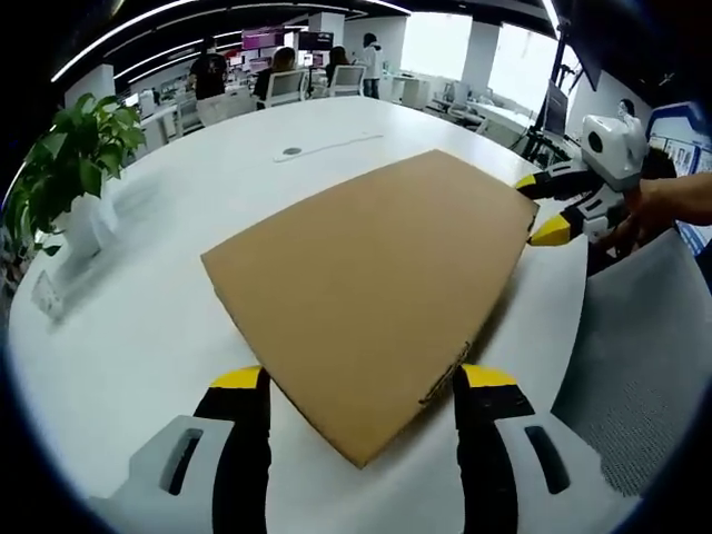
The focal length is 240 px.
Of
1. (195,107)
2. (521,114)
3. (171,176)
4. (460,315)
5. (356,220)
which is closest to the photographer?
(460,315)

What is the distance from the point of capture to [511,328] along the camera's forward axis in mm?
215

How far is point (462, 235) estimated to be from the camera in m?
0.152

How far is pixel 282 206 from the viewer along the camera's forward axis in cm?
31.7

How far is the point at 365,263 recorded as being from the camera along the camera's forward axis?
0.129 metres

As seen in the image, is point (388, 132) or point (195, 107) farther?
point (195, 107)

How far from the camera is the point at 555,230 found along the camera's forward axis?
0.165m

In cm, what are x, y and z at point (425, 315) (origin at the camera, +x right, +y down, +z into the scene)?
(3.0, 2.5, 11.2)

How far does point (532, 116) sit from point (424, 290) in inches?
198.84

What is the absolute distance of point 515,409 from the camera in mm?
62

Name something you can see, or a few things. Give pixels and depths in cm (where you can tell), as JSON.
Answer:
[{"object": "round white table", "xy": [145, 323]}, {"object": "shut brown cardboard shoe box", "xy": [367, 267], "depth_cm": 12.7}, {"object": "small card", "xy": [45, 295]}, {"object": "potted green plant", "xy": [67, 167]}]

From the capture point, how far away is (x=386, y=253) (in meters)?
0.135

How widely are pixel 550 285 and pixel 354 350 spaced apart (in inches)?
12.35

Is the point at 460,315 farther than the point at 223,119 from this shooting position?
No

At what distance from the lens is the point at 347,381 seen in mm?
89

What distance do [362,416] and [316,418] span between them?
0.018 m

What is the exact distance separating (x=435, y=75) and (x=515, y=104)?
1860mm

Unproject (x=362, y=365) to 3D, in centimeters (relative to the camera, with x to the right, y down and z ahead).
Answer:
(-0.1, 4.2, 9.4)
